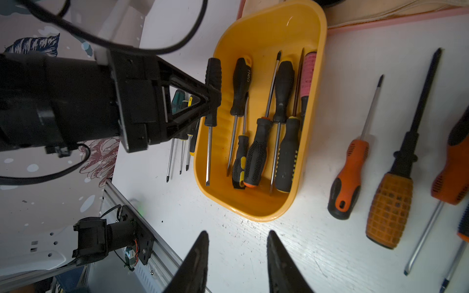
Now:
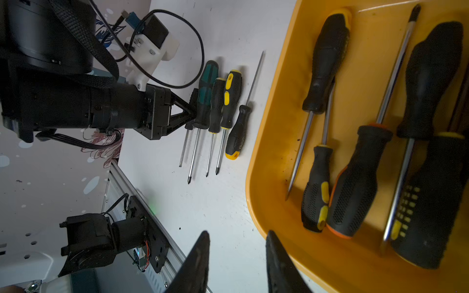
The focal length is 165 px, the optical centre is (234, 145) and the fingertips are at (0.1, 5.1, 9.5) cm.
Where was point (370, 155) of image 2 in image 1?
[261, 135]
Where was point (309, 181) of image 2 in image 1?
[235, 158]
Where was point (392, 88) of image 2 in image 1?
[271, 96]
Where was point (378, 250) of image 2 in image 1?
[269, 192]
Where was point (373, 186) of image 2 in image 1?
[263, 152]
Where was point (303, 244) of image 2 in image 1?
[236, 198]
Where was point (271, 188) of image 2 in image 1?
[217, 169]
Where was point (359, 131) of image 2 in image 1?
[257, 122]
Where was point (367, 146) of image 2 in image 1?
[260, 130]
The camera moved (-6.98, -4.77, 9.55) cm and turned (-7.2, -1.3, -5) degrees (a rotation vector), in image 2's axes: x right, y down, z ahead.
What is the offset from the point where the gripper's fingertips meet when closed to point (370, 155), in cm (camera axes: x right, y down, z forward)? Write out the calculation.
In image 1: (261, 135)
Lens distortion: small
Corrected for the turn = (261, 135) rotated by (7.2, 1.3, 5) degrees = (267, 116)
Parallax in x = 267 - 370 = -103 px
Pixels from centre = 267 - 234 = 33 px
Depth = (focal length * move right - pixels from centre * move ahead) / parallax = (165 * (-6.98) - 33 * 9.55) / (-103) = (-1151.7 - 315.15) / (-103) = -1466.85 / (-103) = 14.2 cm
Right of the camera = (x - centre x) * depth / focal length = (370 - 234) * 14.2 / 165 = 11.7 cm
Down from the camera = (y - centre y) * depth / focal length = (155 - 145) * 14.2 / 165 = 0.9 cm
From the fingertips = (right, down, depth) - fingertips = (11.7, 0.9, 14.2) - (0.1, 5.1, 9.5) = (11.6, -4.2, 4.7) cm
Would the fingertips close on that exact spot? no
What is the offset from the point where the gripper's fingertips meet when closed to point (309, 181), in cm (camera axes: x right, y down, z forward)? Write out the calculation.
In image 1: (235, 158)
Lens distortion: small
Corrected for the turn = (235, 158) rotated by (7.2, 1.3, 5) degrees = (239, 137)
Parallax in x = 239 - 309 = -70 px
Pixels from centre = 239 - 234 = 5 px
Depth = (focal length * move right - pixels from centre * move ahead) / parallax = (165 * (-6.98) - 5 * 9.55) / (-70) = (-1151.7 - 47.75) / (-70) = -1199.45 / (-70) = 17.1 cm
Right of the camera ≈ 7.7 cm
Down from the camera ≈ 3.5 cm
From the fingertips = (right, down, depth) - fingertips = (7.7, 3.5, 17.1) - (0.1, 5.1, 9.5) = (7.6, -1.6, 7.6) cm
Would the fingertips close on that exact spot? no
